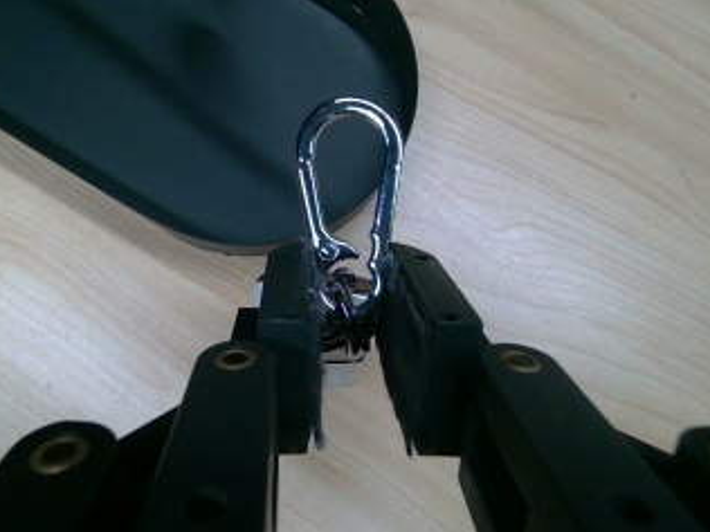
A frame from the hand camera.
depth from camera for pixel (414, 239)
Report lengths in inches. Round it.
10 inches
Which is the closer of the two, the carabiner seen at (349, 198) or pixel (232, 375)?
pixel (232, 375)
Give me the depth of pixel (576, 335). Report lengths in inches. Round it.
10 inches
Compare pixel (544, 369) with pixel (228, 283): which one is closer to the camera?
pixel (544, 369)
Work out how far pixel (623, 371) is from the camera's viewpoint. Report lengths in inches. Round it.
10 inches
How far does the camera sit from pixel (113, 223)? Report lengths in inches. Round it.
9 inches
